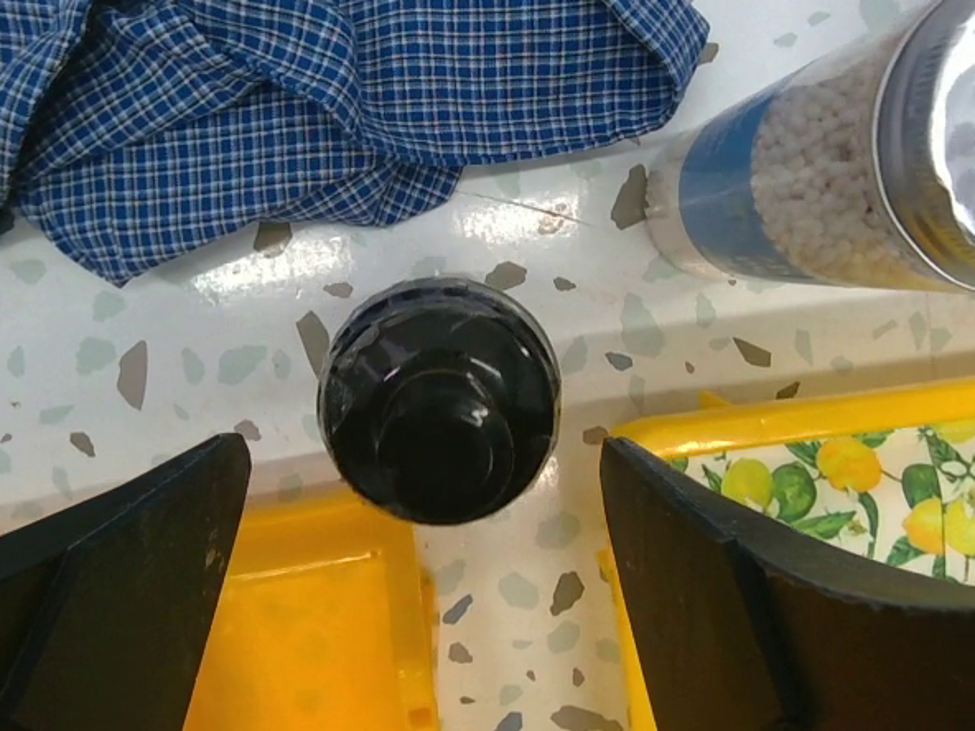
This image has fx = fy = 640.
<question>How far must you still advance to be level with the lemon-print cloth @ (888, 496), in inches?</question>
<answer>1.4 in.</answer>
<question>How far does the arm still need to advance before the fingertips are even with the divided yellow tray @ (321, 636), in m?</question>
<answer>0.006 m.</answer>
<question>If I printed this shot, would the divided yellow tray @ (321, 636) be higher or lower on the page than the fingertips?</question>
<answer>Lower.</answer>
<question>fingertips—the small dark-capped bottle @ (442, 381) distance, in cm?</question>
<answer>3.4 cm.</answer>
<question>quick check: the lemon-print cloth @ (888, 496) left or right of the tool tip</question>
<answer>Right.</answer>
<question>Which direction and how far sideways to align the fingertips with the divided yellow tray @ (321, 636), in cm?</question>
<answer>Left: 4.9 cm.</answer>
